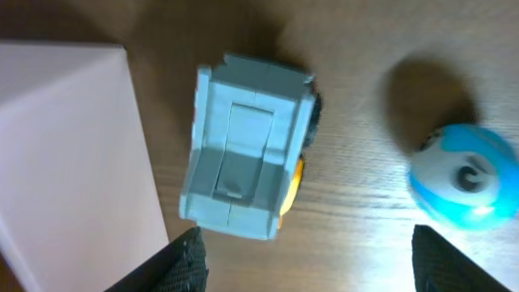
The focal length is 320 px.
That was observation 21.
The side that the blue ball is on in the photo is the right.
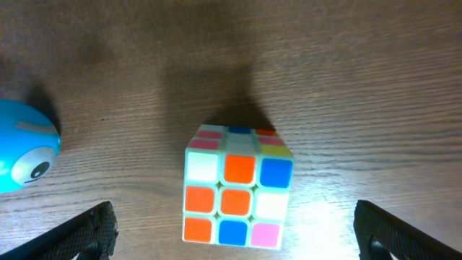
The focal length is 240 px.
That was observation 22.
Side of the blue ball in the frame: left.
